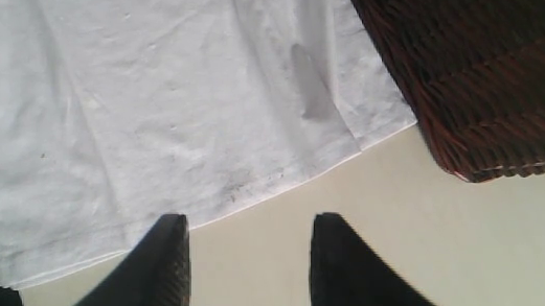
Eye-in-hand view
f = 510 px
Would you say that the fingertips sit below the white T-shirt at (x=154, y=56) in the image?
Yes
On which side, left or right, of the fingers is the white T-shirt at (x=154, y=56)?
Left
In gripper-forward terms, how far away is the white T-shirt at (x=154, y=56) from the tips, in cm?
32.7 cm
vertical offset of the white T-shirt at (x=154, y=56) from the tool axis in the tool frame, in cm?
Down: 3.9 cm
